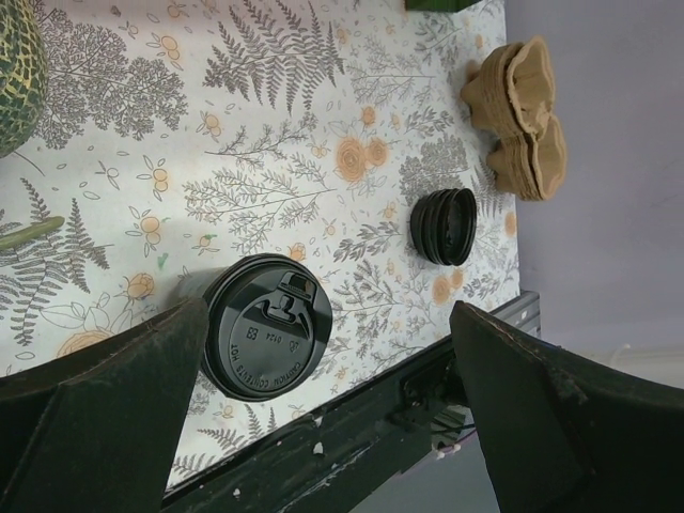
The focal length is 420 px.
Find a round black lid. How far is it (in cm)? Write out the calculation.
Position in the image: (269, 307)
Opposite edges: (266, 399), (269, 255)
Apparent size = √((269 − 266)² + (399 − 255)²) = 144 px
Real size ≈ 8.5 cm
Distance from the camera = focal length × real size ÷ apparent size = 420 × 8.5 ÷ 144 = 24.8 cm
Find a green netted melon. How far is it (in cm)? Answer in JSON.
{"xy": [22, 52], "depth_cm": 16.4}
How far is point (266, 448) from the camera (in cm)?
37.5
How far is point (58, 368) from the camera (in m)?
0.084
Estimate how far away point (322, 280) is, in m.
0.407
